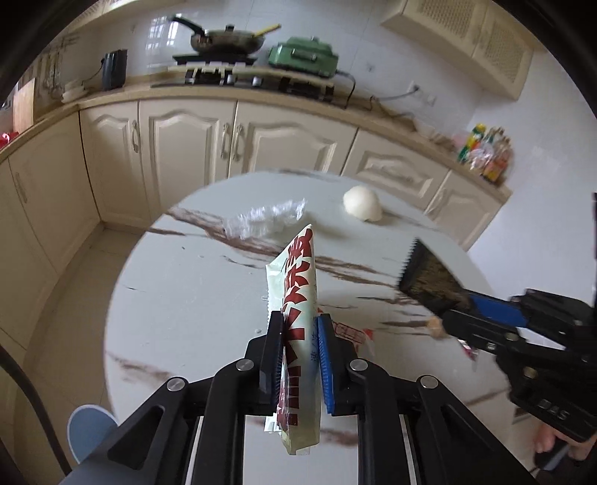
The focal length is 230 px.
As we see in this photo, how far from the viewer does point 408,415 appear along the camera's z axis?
64 mm

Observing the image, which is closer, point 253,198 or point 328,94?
point 253,198

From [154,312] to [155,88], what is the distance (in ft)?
2.63

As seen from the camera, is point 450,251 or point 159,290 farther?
point 450,251

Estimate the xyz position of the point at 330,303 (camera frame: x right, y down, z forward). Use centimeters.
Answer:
(3.1, 4.3, 23.2)

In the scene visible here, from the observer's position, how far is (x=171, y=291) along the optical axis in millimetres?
196

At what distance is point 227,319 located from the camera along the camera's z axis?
194 mm

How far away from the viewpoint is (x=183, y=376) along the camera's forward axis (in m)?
0.15

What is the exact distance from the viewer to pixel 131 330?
15.8cm

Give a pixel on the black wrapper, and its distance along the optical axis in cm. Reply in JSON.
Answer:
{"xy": [429, 276], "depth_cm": 12.9}

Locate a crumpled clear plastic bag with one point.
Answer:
(267,220)

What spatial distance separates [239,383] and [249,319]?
13.2cm

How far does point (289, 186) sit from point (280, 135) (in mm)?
414

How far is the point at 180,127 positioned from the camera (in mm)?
627

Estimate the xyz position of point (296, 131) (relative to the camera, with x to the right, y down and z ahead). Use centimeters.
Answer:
(-0.9, -40.6, 65.6)

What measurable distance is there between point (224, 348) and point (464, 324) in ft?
0.60

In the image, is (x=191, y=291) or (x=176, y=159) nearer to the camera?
(x=191, y=291)

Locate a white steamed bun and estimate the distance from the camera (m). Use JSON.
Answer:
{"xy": [362, 203], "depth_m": 0.328}

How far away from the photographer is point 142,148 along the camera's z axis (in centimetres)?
66.6

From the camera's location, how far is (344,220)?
33.6cm

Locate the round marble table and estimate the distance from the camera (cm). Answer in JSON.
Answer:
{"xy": [179, 299], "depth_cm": 19.3}
